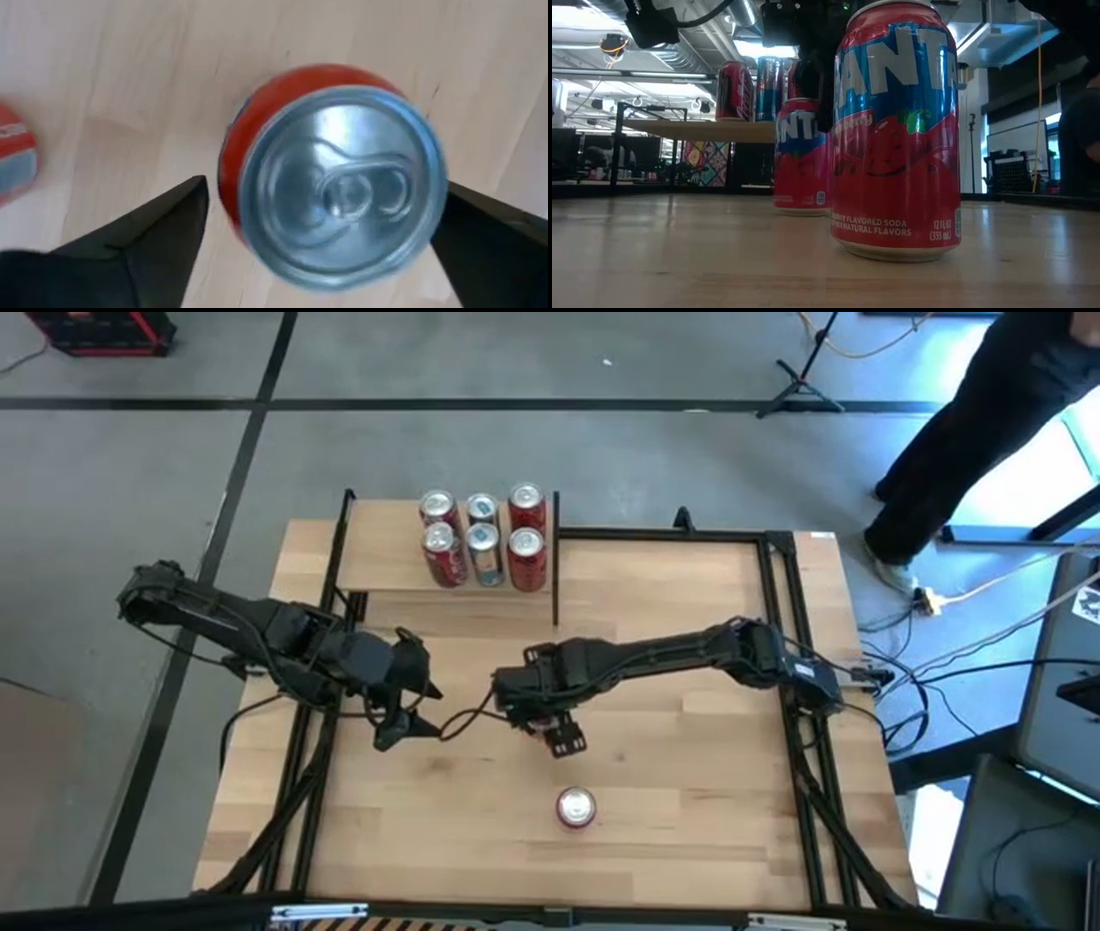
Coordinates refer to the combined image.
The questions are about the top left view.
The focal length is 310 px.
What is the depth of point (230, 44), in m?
0.183
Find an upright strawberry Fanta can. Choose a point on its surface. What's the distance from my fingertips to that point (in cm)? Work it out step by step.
Where the fingertips would meet: pixel (313, 195), depth: about 10.9 cm
Upright strawberry Fanta can: pixel (332, 176), depth: about 7.7 cm
Forward = object depth - fingertip depth = 7.7 - 10.9 = -3.2 cm
Right of the fingertips: about 0.2 cm
Down from the fingertips: about -1.0 cm
Distance = sqrt(forward^2 + right^2 + down^2) = sqrt((-3.2)^2 + 0.2^2 + (-1.0)^2) = 3.4 cm
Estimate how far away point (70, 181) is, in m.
0.187
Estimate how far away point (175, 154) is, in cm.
19.2
